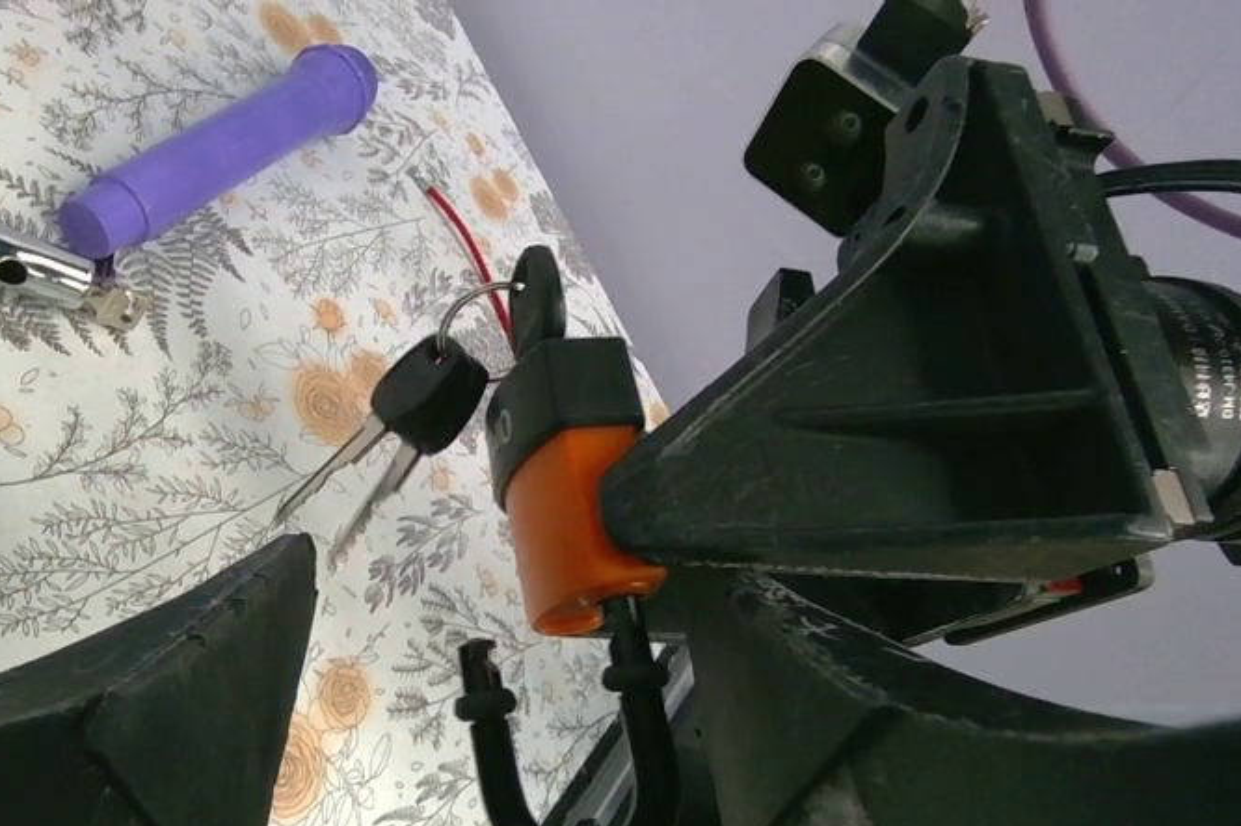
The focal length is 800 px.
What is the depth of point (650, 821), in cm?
11.6
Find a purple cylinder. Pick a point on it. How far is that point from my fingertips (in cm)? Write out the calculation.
Where the fingertips would meet: at (492, 555), depth ≈ 14.9 cm
Purple cylinder: at (311, 103), depth ≈ 42.8 cm
Ahead = object depth − fingertip depth = 42.8 − 14.9 = 27.9 cm
Right of the fingertips ≈ -10.1 cm
Down from the fingertips ≈ -20.8 cm
Distance = √(ahead² + right² + down²) = √(27.9² + (-10.1)² + (-20.8)²) = 36.2 cm
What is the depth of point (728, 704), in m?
0.119
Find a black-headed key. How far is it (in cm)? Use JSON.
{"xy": [536, 302], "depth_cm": 14.8}
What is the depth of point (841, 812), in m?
0.080
